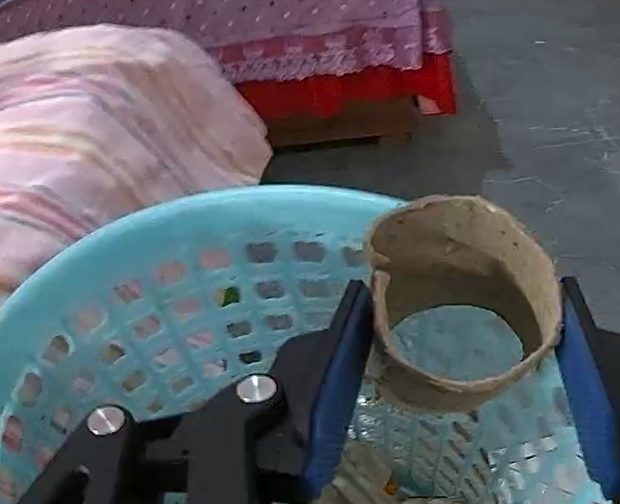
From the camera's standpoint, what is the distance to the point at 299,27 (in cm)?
83.2

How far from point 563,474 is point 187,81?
431mm

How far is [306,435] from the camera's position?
0.078 meters

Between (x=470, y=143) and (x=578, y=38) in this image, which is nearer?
(x=470, y=143)

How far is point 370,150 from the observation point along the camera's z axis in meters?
1.082

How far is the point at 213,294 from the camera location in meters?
0.260

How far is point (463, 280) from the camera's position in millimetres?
131

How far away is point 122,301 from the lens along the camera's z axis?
239 mm

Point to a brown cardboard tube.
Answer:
(464, 307)

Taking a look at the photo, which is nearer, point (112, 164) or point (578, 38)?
point (112, 164)

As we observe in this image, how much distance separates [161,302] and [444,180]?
82.6cm

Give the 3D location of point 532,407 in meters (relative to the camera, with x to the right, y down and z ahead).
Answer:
(0.085, 0.066, 0.192)

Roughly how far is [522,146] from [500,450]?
936 millimetres

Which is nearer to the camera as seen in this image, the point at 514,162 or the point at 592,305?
the point at 592,305

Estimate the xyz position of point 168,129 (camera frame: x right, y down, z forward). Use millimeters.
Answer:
(-124, -97, 427)

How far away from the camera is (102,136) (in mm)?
337

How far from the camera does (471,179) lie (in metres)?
0.983

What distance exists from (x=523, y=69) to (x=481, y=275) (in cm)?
136.6
